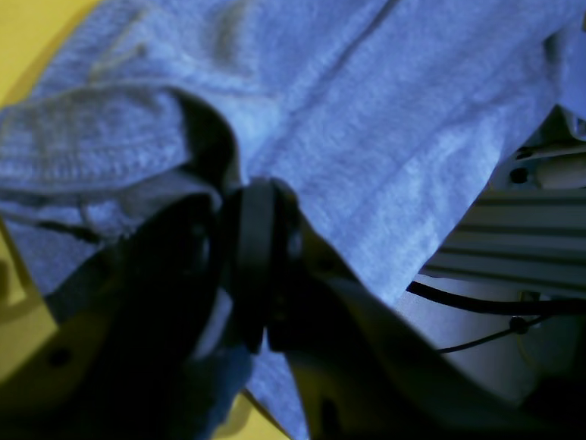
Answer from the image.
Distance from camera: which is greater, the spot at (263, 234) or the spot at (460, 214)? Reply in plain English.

The spot at (460, 214), I'd say.

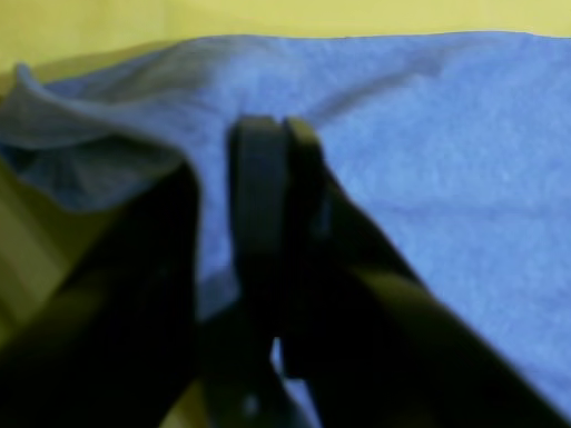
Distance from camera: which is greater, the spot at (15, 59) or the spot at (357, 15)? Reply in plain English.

The spot at (357, 15), I'd say.

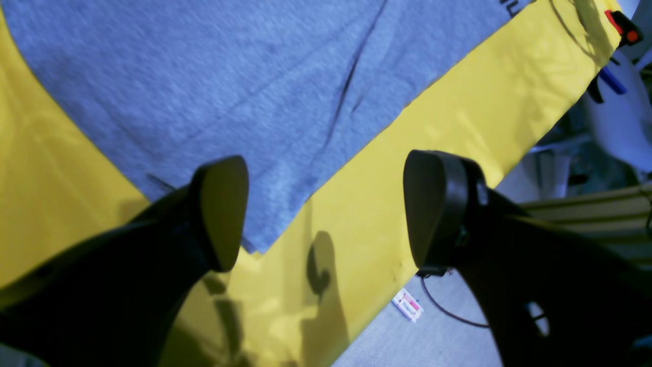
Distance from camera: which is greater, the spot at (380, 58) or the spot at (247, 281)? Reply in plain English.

The spot at (380, 58), I'd say.

